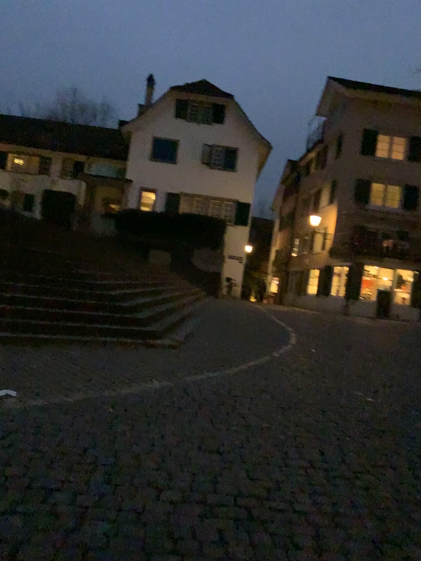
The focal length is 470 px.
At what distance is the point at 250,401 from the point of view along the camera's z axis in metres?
4.90

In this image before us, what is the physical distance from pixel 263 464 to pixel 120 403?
1660mm

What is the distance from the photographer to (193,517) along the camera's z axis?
2443 mm

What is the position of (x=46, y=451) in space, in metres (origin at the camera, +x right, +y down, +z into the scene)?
(-1.08, 1.17, 3.07)

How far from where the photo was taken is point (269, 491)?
2.87 meters

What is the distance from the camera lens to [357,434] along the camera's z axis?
4.17 meters

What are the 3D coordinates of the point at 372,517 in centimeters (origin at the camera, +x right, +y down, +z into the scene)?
(93, 139, 267)

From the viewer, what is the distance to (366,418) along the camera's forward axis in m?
4.65

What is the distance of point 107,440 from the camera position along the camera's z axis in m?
3.40

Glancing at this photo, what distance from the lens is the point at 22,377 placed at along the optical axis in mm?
4809

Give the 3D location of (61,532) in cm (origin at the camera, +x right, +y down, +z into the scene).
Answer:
(-69, 120, 217)

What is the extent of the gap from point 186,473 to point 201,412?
1.41m

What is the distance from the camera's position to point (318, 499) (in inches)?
111

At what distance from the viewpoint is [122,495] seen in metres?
2.60
